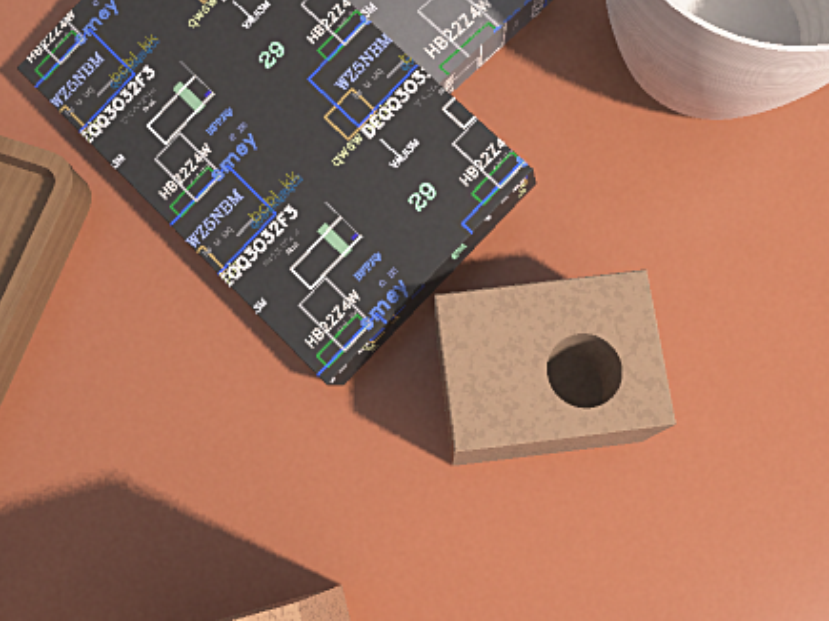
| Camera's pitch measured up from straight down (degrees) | 14 |
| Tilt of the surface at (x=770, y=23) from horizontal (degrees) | 0 |
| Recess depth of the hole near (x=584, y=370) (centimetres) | 3.2 |
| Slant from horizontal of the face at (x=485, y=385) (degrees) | 0 |
